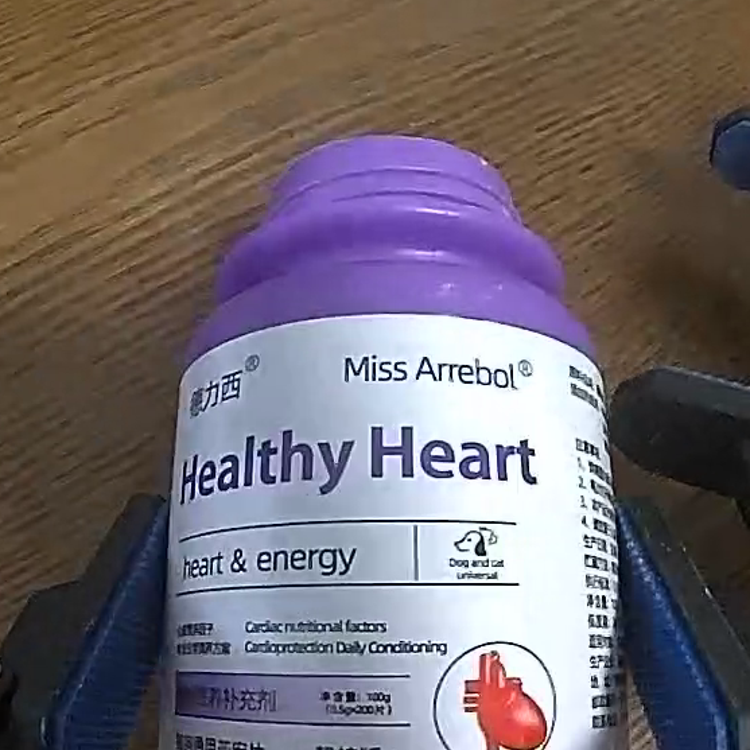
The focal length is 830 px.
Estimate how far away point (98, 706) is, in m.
0.078
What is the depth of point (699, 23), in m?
0.231
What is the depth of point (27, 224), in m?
0.168
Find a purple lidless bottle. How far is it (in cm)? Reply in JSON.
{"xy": [391, 638], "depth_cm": 8.0}
